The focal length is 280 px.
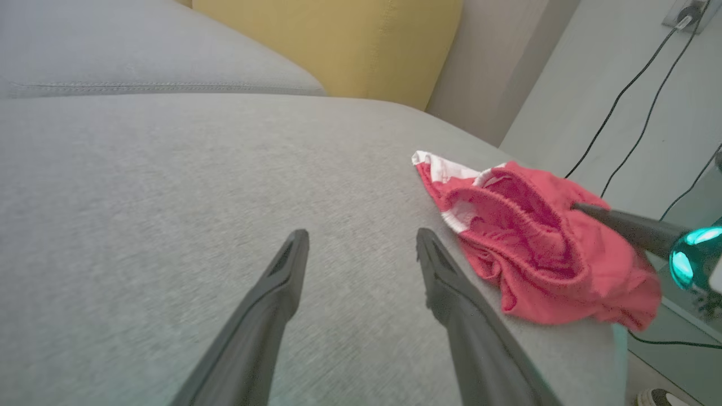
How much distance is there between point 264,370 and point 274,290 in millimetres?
20

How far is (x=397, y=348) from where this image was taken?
0.127 m

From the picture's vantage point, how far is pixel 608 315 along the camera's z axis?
18.5cm

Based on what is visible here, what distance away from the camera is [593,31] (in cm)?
70.3

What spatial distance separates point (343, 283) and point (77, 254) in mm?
115

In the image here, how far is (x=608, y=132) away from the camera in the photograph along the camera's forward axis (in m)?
0.733

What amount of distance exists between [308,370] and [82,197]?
141mm

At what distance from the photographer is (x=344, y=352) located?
0.384 feet

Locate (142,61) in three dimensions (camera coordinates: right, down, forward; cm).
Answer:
(-34.2, -24.2, 41.4)

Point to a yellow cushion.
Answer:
(338, 45)

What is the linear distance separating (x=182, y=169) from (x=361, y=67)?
0.569 metres

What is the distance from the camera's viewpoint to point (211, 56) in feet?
1.679

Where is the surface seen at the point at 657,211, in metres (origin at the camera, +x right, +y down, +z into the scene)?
(0.786, -0.011, 0.695)

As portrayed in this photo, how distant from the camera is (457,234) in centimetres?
18.9

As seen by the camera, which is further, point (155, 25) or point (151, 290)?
point (155, 25)

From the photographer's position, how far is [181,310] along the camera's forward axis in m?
0.107

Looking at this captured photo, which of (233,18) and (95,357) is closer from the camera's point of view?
(95,357)

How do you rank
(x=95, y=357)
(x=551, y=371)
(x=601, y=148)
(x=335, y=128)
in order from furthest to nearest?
(x=601, y=148) > (x=335, y=128) > (x=551, y=371) > (x=95, y=357)
